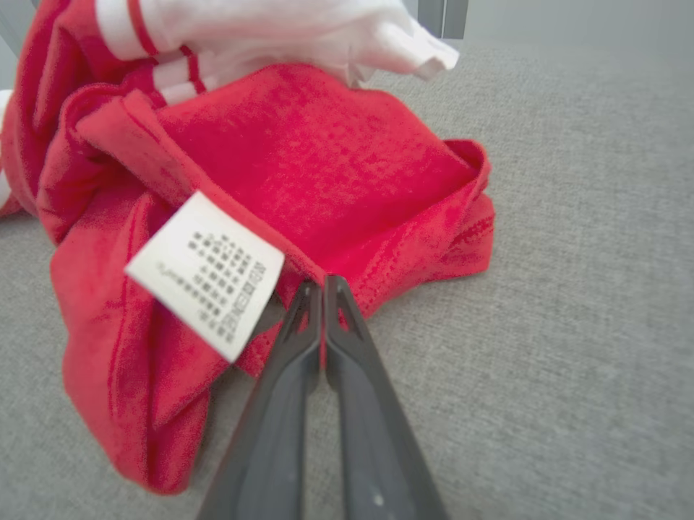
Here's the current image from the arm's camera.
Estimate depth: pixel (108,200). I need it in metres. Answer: The depth is 0.110 m.
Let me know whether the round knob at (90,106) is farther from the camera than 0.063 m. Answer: I don't see the round knob anywhere in the frame.
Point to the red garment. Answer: (309,166)
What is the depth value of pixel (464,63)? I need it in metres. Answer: It's roughly 0.250 m from the lens.
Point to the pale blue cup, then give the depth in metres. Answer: I can't answer that: there isn't a pale blue cup in the photo.
